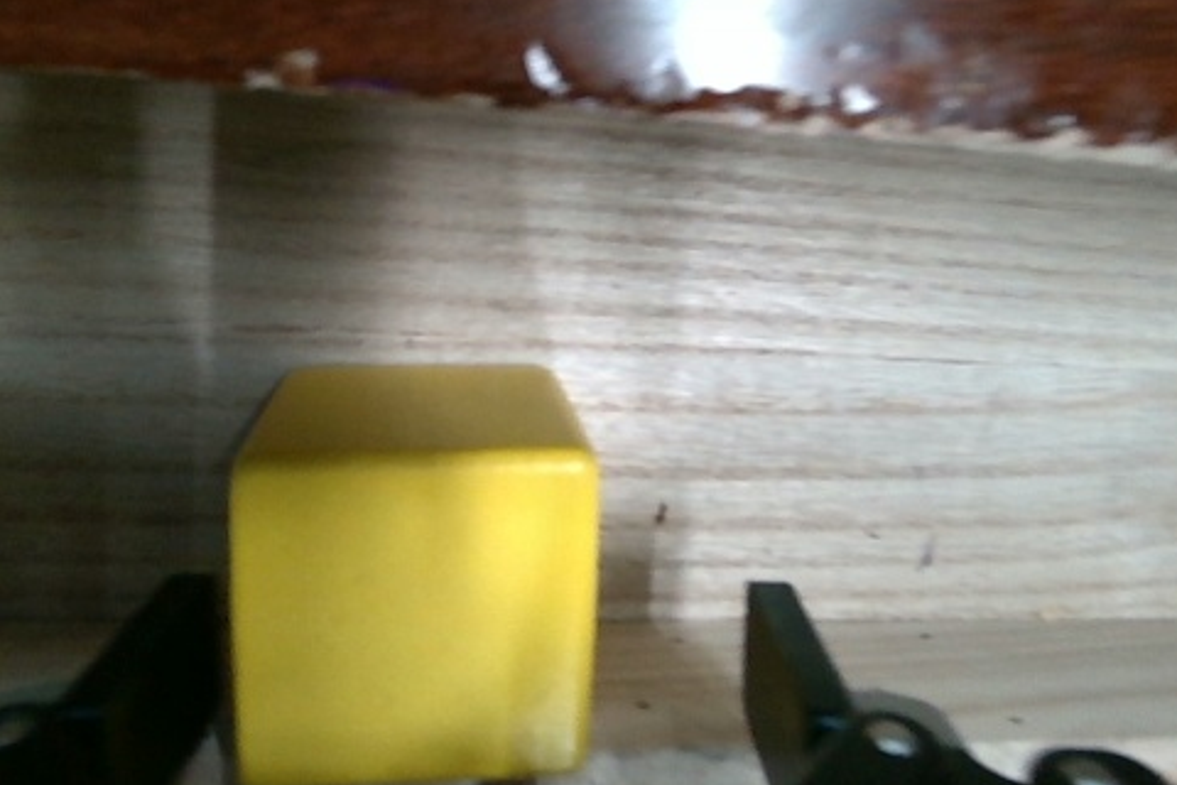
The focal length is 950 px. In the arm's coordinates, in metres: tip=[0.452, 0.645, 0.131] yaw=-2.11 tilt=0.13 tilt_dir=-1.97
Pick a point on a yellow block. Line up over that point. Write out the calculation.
Yellow block: pixel (413, 577)
Where the gripper would land: (490, 609)
Offset right in the picture ~ -0.012 m
Offset up in the picture ~ 0.022 m
Picture right, in the arm's axes = (cos(yaw), sin(yaw)) = (cos(-2.11), sin(-2.11)) = (-0.513, -0.858)
Picture up, in the arm's axes = (-sin(yaw), cos(yaw)) = (0.858, -0.513)
Move = offset right * picture right + offset up * picture up = -0.012 * (-0.513, -0.858) + 0.022 * (0.858, -0.513) = (0.025, -0.001) m
New position = tip + move = (0.452, 0.645) + (0.025, -0.001) = (0.477, 0.644) m
Distance to move = sqrt(0.025**2 + (-0.001)**2) = 0.025 m
Already lined up (within 0.02 m)? 0.025 >= 0.02, so no
